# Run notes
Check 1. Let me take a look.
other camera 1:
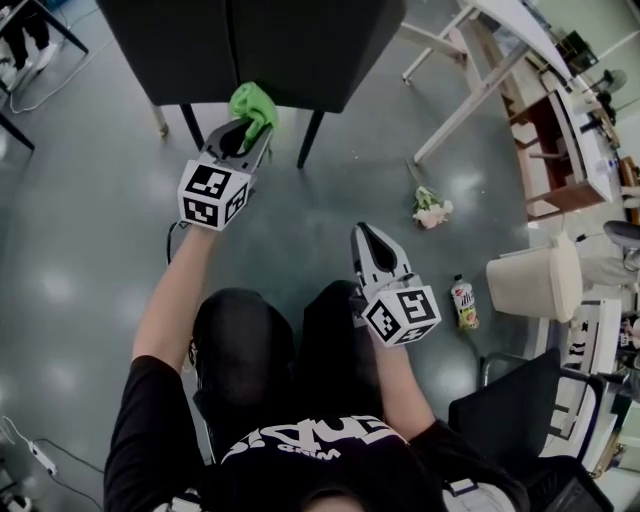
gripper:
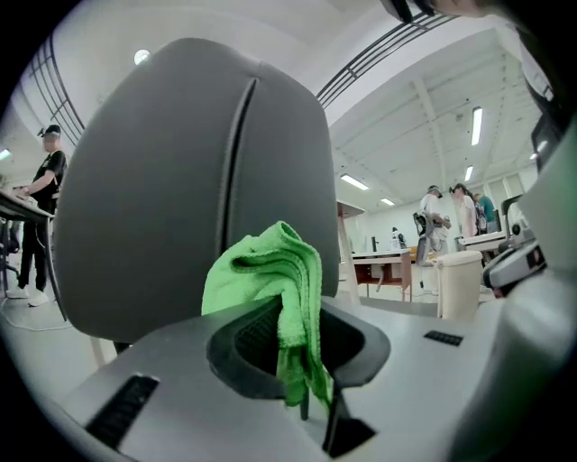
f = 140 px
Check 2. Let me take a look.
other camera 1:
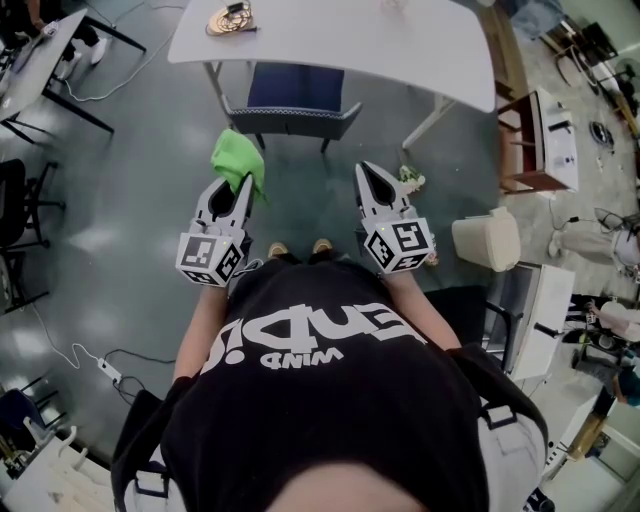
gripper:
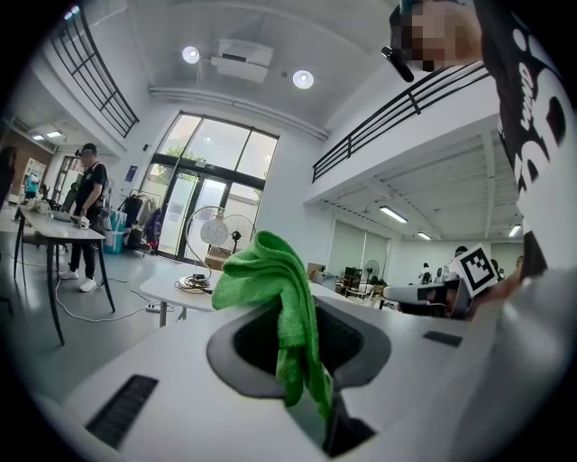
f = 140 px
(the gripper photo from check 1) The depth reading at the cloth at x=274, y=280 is 9.3 centimeters.
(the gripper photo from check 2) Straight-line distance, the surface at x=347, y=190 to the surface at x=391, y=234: 423.0 centimeters.
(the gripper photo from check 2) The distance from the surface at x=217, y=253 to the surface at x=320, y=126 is 491.2 centimeters.
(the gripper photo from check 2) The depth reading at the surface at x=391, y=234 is 551.4 centimeters.
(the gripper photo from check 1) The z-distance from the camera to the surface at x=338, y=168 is 327.9 centimeters.
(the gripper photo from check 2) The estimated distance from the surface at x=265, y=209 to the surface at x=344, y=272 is 338.0 centimeters.
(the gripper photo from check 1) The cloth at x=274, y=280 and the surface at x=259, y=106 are 20.1 centimeters apart.
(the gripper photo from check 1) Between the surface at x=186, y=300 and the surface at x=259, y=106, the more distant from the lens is the surface at x=259, y=106.
